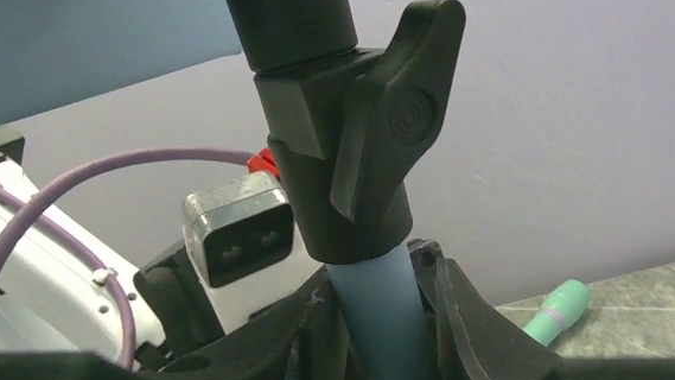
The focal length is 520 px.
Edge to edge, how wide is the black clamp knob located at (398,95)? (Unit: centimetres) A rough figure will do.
approx. 2 centimetres

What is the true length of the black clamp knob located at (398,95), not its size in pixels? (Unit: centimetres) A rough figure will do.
approx. 4 centimetres

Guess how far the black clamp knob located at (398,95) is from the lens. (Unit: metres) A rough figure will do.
approx. 0.09 metres

